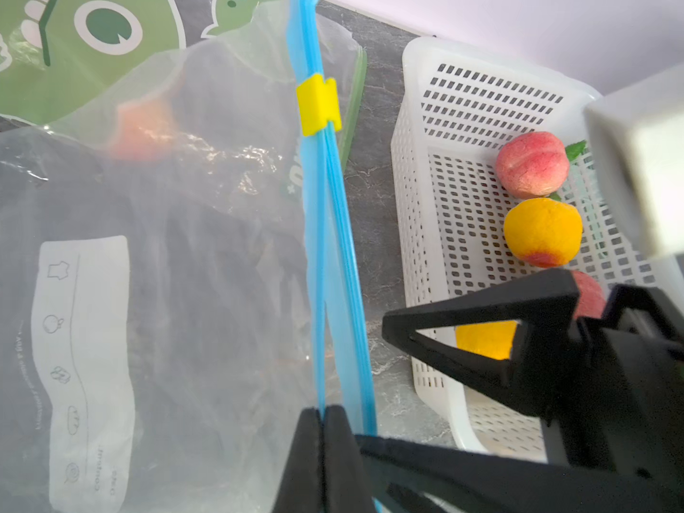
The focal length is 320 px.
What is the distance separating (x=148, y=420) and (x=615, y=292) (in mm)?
285

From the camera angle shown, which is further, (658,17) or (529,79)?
(658,17)

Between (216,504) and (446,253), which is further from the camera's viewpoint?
(446,253)

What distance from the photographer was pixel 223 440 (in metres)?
0.247

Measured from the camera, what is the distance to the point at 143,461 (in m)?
0.226

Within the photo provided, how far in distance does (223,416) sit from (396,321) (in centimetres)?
17.6

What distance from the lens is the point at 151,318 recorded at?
0.829 ft

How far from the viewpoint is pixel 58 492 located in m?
0.204

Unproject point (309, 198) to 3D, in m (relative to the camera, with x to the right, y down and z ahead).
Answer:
(-0.010, -0.017, 0.100)

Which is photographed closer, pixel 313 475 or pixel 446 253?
pixel 313 475

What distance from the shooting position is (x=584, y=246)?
1.249ft

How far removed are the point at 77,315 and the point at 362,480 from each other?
26.7 cm

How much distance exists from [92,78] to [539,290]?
1.055ft

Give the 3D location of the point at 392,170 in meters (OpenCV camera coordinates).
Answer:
(0.059, -0.096, 0.388)

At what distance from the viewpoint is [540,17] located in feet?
1.643

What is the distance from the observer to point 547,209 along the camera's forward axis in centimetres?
35.3

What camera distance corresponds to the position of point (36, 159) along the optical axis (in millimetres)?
253
